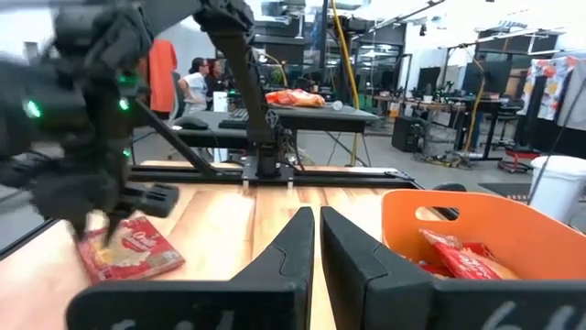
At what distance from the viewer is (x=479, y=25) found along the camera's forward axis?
14.859ft

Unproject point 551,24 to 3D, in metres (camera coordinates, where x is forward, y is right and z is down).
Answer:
(4.004, 3.540, -1.925)

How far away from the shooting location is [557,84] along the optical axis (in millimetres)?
3388

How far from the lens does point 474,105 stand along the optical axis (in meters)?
3.487

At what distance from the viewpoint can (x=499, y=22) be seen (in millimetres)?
4377

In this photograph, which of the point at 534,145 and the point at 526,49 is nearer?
the point at 534,145

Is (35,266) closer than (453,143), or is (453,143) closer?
(35,266)

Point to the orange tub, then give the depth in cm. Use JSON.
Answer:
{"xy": [513, 219], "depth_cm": 35.9}

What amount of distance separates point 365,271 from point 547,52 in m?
5.711

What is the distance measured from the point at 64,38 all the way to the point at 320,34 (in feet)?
2.810

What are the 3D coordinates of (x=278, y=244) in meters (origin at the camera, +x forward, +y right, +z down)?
(0.076, -0.003, 0.020)

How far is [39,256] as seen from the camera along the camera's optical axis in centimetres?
41.0

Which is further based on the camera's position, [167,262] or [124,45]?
[167,262]

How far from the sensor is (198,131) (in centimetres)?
99.9

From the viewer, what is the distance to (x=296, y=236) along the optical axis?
0.080 m

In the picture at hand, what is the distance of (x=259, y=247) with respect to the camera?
0.469 m

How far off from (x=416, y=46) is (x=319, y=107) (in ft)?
15.128

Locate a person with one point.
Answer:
(194, 82)

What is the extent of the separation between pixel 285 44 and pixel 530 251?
456.2cm
